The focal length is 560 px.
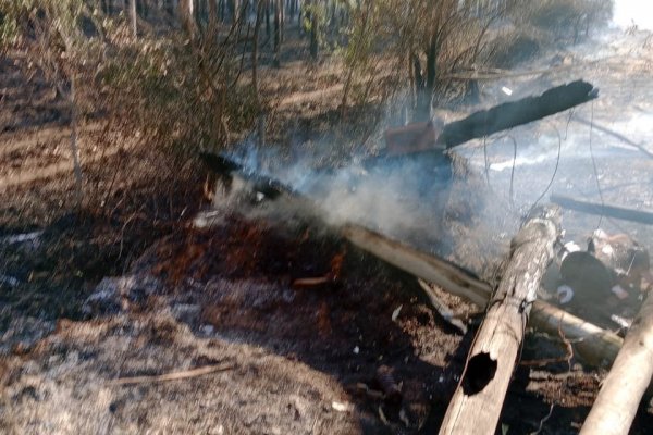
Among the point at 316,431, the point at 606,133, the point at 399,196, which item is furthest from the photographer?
the point at 606,133

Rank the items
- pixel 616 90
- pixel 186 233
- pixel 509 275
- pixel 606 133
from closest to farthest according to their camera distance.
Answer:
pixel 509 275 < pixel 186 233 < pixel 606 133 < pixel 616 90

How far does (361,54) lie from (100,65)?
3593 millimetres

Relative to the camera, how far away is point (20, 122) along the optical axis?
32.8 feet

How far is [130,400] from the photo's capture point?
3.77 metres

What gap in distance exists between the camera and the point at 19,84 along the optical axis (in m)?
11.6

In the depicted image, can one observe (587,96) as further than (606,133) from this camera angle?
No

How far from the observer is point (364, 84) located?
9.23m

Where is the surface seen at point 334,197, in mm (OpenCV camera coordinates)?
(103, -253, 7070)

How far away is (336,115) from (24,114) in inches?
225

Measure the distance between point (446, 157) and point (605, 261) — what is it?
249 cm

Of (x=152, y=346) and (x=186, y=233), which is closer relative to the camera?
(x=152, y=346)

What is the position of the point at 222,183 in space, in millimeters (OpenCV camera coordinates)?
(-1219, -402, 6594)

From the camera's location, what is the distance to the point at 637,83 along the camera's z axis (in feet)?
50.1

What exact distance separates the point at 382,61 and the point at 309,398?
6491mm

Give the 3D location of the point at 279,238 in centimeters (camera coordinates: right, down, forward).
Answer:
(-49, 22, 584)

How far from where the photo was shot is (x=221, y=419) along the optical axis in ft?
12.2

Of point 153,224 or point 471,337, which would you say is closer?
point 471,337

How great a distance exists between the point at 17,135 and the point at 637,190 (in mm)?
10194

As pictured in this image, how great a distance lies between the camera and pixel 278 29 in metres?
16.6

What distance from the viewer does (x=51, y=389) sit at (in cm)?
376

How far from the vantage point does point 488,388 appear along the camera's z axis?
3510 millimetres

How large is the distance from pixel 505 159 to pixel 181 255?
674 centimetres
